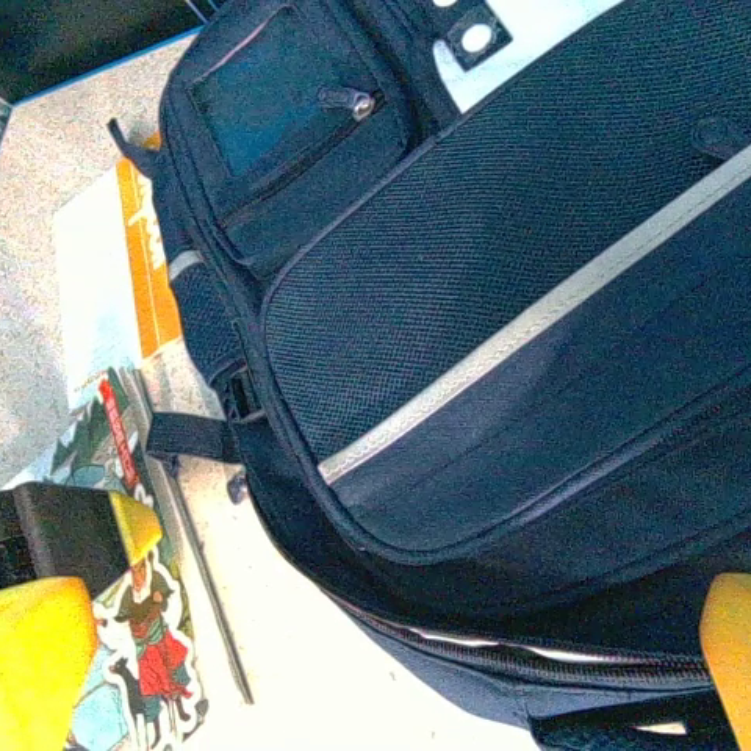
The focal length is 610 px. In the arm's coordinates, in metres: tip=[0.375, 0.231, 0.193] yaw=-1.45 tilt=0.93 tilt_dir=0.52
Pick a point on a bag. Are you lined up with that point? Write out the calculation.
Bag: at (549, 376)
Spot straight below the gripper: (581, 614)
Error right in the picture ≈ 0.002 m
Error up in the picture ≈ 0.077 m
Picture right, in the arm's axes = (cos(yaw), sin(yaw)) = (cos(-1.45), sin(-1.45)) = (0.121, -0.993)
Picture up, in the arm's axes = (-sin(yaw), cos(yaw)) = (0.993, 0.121)
Move = error right * picture right + error up * picture up = 0.002 * (0.121, -0.993) + 0.077 * (0.993, 0.121) = (0.077, 0.007) m
New position = tip + move = (0.375, 0.231) + (0.077, 0.007) = (0.452, 0.238) m
Length of the move = sqrt(0.077^2 + 0.007^2) = 0.077 m
Lined up (within 0.02 m)? 0.077 >= 0.02, so no
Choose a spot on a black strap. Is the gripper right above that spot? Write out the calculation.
Black strap: at (177, 434)
Spot straight below the gripper: (581, 614)
Error right in the picture ≈ -0.219 m
Error up in the picture ≈ 0.099 m
Picture right, in the arm's axes = (cos(yaw), sin(yaw)) = (cos(-1.45), sin(-1.45)) = (0.121, -0.993)
Picture up, in the arm's axes = (-sin(yaw), cos(yaw)) = (0.993, 0.121)
Move = error right * picture right + error up * picture up = -0.219 * (0.121, -0.993) + 0.099 * (0.993, 0.121) = (0.072, 0.229) m
New position = tip + move = (0.375, 0.231) + (0.072, 0.229) = (0.447, 0.460) m
Length of the move = sqrt(0.072^2 + 0.229^2) = 0.240 m
Lined up (within 0.02 m)? 0.240 >= 0.02, so no
